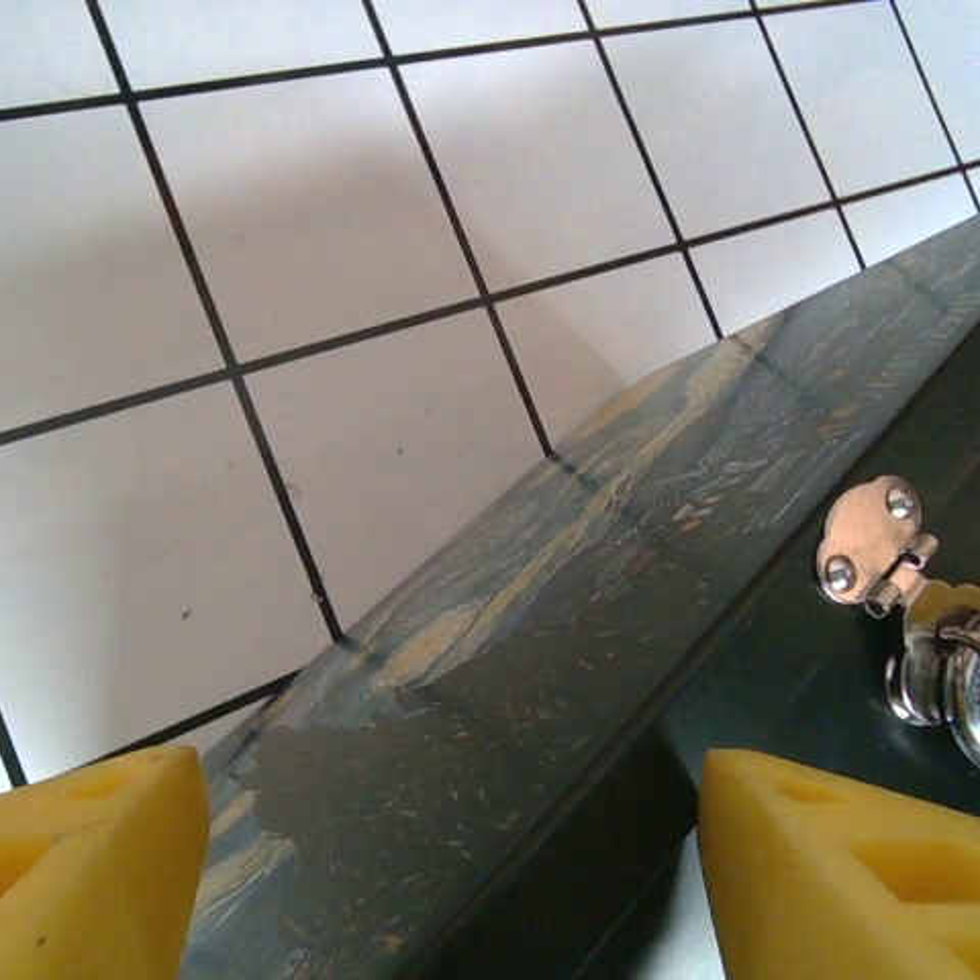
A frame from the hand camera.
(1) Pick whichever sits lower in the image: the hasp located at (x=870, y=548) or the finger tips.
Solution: The finger tips.
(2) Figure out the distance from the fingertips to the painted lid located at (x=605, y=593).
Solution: Roughly 5.4 centimeters.
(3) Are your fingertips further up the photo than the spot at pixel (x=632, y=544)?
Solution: No.
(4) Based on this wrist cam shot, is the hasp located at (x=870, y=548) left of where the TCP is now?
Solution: No.
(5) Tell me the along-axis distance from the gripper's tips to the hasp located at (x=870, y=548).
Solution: Roughly 2.8 centimeters.
